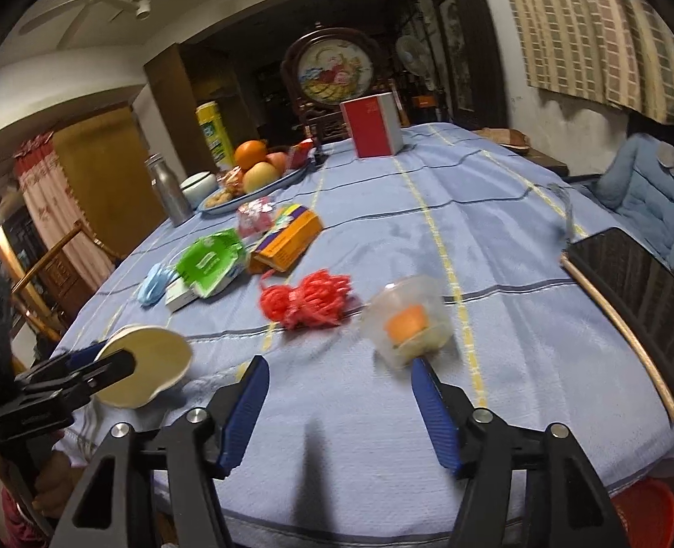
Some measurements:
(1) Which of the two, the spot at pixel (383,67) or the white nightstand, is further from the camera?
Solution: I can't see the white nightstand here.
